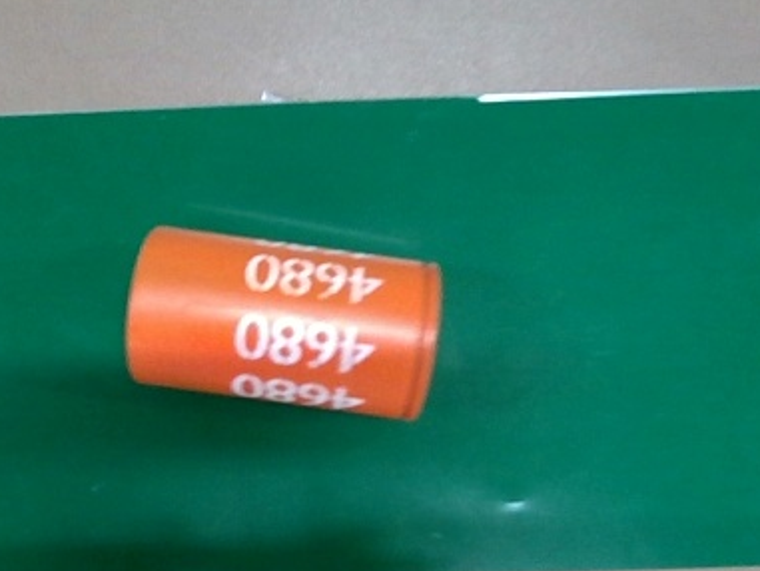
**Does the orange cylinder stretch wider than 24 millimetres? Answer yes or no.**
yes

**Which has the larger distance to the camera, the orange cylinder or the green tray at column 693, row 374?**
green tray

**What's the real length of the orange cylinder, longest dimension? (in mm)**
78

